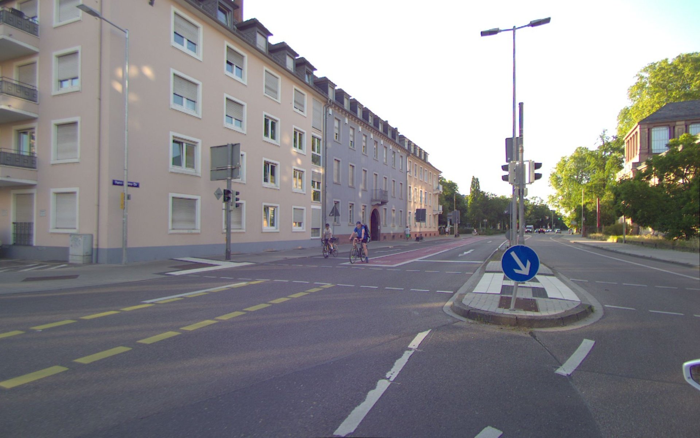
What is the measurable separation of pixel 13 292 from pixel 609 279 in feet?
49.6

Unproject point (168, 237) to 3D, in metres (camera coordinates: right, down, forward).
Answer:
(-8.14, 0.68, 15.87)

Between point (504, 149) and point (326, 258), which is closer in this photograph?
point (504, 149)

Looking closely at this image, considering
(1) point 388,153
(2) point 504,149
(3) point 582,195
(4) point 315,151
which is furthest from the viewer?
(3) point 582,195

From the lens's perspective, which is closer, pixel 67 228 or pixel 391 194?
pixel 67 228

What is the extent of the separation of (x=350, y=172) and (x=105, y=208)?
885 inches

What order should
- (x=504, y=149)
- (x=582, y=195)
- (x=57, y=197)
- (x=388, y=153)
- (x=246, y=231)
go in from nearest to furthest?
(x=504, y=149), (x=57, y=197), (x=246, y=231), (x=388, y=153), (x=582, y=195)

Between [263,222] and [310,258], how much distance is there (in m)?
7.24

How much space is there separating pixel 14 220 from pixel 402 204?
3837 cm

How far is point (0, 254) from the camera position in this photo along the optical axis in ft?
49.6

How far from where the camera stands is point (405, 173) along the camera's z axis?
1861 inches

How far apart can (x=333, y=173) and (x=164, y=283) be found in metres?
22.2

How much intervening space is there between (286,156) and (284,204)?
310cm

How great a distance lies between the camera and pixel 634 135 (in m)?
58.7

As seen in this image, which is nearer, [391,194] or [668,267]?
[668,267]

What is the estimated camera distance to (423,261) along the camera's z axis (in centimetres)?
1480

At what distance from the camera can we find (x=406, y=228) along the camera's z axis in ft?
140

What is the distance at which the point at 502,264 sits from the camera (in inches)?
233

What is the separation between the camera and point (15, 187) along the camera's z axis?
15311 mm

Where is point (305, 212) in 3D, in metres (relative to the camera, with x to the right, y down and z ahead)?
(-3.47, -0.66, 26.22)

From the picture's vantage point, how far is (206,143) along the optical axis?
1775cm

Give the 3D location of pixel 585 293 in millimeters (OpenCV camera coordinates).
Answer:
(5247, 1546, 8088)

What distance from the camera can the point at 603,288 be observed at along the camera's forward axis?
8.73m
